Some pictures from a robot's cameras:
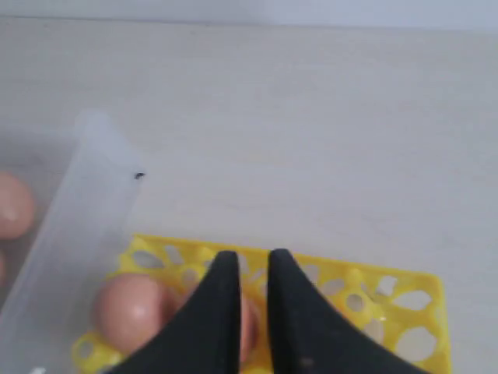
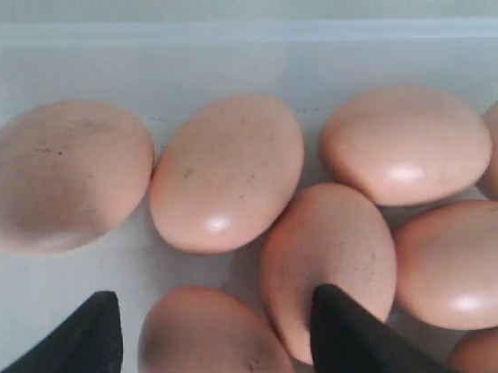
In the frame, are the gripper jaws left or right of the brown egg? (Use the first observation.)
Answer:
right
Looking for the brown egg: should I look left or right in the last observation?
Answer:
left
